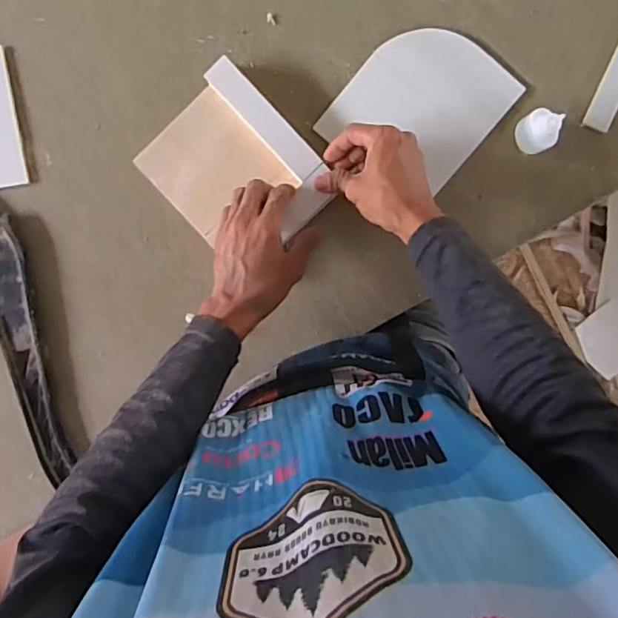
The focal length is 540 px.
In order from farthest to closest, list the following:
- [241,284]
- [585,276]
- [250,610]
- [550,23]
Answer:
[585,276] → [550,23] → [241,284] → [250,610]

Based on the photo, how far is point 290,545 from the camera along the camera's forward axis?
323mm

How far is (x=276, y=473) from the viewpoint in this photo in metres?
0.405

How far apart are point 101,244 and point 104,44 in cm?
21.6

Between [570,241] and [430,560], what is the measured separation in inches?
45.62

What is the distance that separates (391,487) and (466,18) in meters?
0.492

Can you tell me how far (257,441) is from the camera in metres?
0.452

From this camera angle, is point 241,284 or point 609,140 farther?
point 609,140

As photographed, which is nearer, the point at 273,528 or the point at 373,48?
the point at 273,528

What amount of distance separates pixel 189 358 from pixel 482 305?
10.05 inches

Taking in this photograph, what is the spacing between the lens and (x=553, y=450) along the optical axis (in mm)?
390

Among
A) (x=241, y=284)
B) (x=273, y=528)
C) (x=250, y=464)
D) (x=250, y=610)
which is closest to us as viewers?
(x=250, y=610)

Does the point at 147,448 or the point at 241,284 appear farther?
the point at 241,284

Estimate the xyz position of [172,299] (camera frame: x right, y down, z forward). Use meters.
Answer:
(-0.155, -0.011, 0.616)

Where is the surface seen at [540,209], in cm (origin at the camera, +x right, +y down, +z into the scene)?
(25.4, -10.9, 59.5)

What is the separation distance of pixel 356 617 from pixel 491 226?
45.4cm

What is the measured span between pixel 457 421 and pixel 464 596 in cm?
17.6

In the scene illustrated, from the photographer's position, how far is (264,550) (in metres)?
0.328

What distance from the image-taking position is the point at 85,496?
0.405 metres

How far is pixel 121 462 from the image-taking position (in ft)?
1.391

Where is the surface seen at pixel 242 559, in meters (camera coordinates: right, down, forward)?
(-0.040, 0.149, 0.325)

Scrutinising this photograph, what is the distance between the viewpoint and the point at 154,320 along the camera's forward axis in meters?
0.620

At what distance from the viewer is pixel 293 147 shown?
1.860 ft
